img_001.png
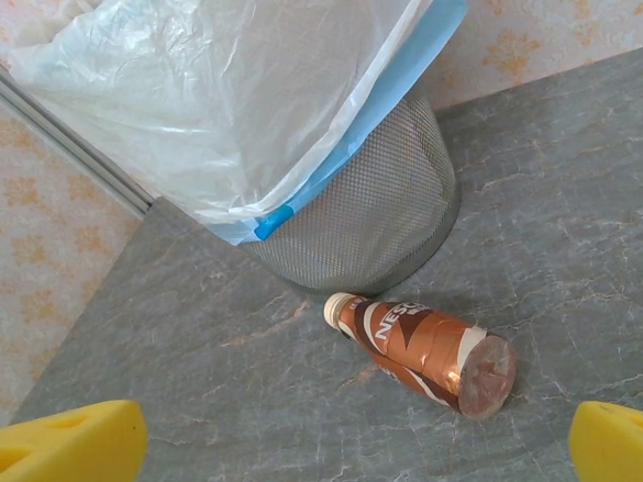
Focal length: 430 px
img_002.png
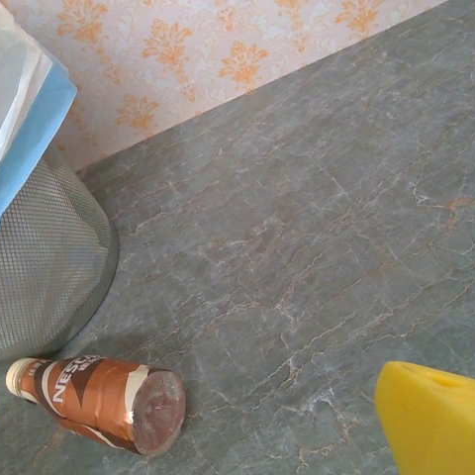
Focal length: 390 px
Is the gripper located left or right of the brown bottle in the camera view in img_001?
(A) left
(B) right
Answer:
(A)
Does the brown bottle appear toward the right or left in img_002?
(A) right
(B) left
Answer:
(B)
